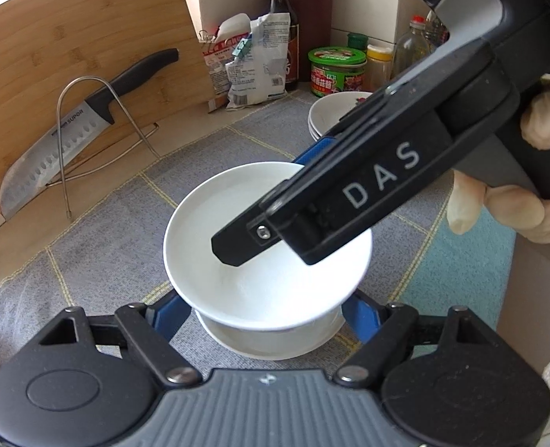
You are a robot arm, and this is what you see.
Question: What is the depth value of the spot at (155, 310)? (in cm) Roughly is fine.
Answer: 11

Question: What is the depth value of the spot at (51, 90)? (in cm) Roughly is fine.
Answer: 24

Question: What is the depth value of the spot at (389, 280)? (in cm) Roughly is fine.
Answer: 24

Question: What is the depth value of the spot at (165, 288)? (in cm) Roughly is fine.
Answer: 24

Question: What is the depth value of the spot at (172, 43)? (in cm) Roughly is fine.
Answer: 32

